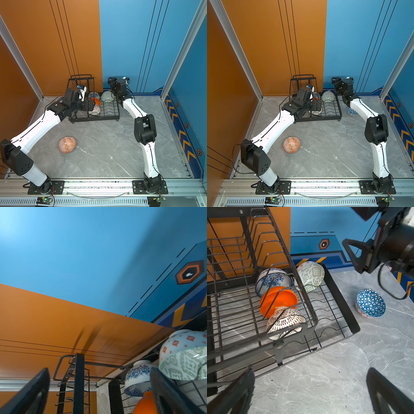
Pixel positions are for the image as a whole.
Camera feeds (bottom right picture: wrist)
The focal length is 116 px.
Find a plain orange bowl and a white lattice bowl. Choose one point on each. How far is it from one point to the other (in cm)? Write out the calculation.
Plain orange bowl: pixel (278, 301), depth ≈ 33.6 cm
White lattice bowl: pixel (285, 321), depth ≈ 27.9 cm
Gap in the image plane ≈ 6.0 cm
Depth gap = 33.6 - 27.9 = 5.7 cm
Total distance = sqrt(gap in the image plane^2 + depth gap^2) = sqrt(6.0^2 + 5.7^2) = 8.3 cm
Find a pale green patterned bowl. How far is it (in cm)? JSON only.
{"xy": [311, 276], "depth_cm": 40.6}
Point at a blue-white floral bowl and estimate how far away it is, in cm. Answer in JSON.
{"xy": [273, 279], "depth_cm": 32.6}
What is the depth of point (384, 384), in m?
0.077
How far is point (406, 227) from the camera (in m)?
0.173
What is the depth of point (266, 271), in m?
0.338
